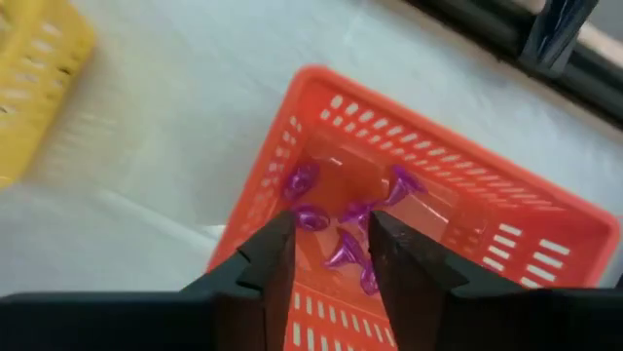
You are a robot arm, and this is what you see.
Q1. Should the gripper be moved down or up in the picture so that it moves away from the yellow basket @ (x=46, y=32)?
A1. Down.

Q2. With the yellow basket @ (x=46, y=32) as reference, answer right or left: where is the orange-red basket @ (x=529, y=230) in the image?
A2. Right.

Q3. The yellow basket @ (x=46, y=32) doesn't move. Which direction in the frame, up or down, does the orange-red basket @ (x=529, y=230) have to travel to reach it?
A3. Up.

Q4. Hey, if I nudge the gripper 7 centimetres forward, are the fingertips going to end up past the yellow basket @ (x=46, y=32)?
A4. Yes.

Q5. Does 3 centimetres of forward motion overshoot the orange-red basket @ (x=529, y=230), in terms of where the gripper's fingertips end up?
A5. No.

